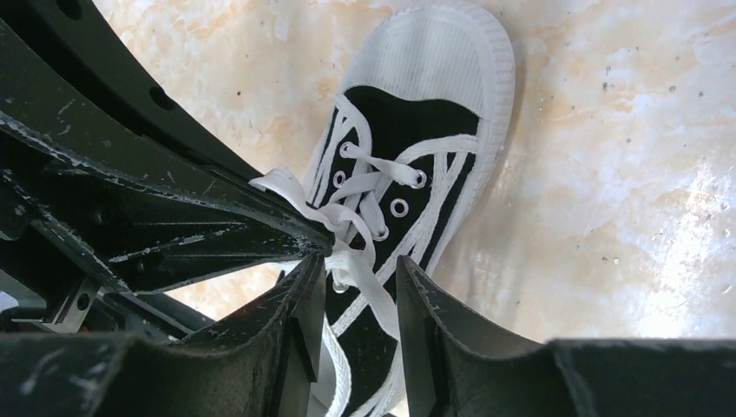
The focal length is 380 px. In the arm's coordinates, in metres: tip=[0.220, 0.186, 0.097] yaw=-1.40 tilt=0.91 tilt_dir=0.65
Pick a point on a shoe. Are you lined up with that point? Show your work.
Shoe: pixel (410, 147)
Going straight down, the gripper lands at: (387, 251)
Error right in the picture: about 0.007 m
Error up in the picture: about 0.046 m
Picture right, in the arm's axes = (cos(yaw), sin(yaw)) = (cos(-1.40), sin(-1.40)) = (0.170, -0.985)
Picture up, in the arm's axes = (-sin(yaw), cos(yaw)) = (0.985, 0.170)
Move = error right * picture right + error up * picture up = 0.007 * (0.170, -0.985) + 0.046 * (0.985, 0.170) = (0.046, 0.001) m
New position = tip + move = (0.220, 0.186) + (0.046, 0.001) = (0.266, 0.187) m
Length of the move = sqrt(0.046^2 + 0.001^2) = 0.046 m
Lined up (within 0.02 m)? 0.046 >= 0.02, so no
